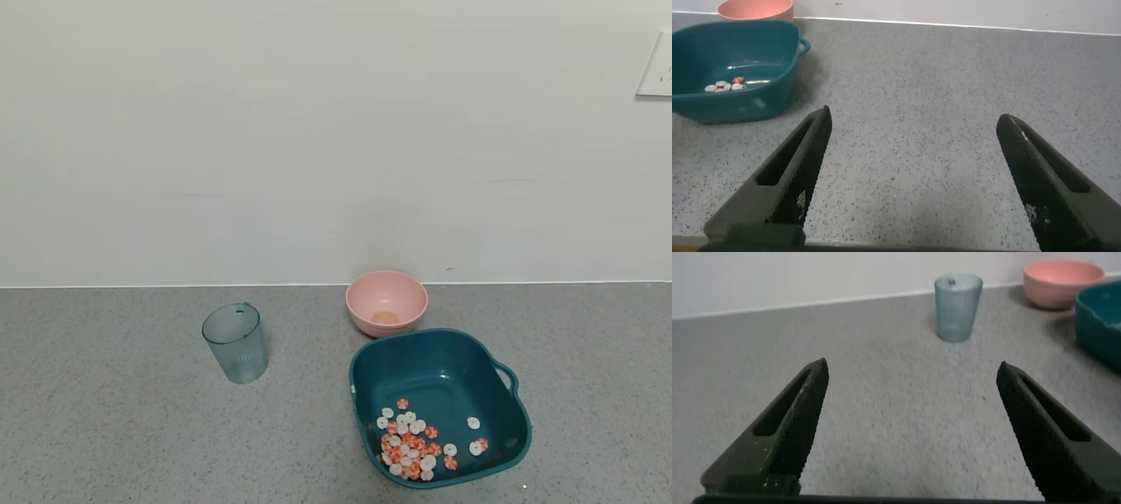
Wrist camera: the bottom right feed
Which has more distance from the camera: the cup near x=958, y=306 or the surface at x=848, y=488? the cup near x=958, y=306
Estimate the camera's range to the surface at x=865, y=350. 47.0 centimeters
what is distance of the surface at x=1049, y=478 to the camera 7.8 centimeters
